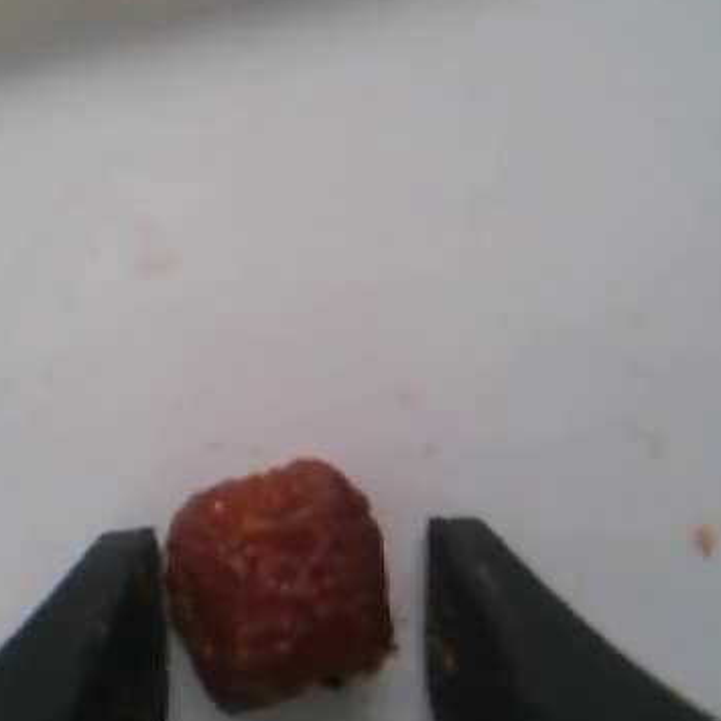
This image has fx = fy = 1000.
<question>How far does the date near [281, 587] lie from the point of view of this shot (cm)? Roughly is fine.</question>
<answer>10cm</answer>
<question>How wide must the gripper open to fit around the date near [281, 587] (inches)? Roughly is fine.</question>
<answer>1in</answer>
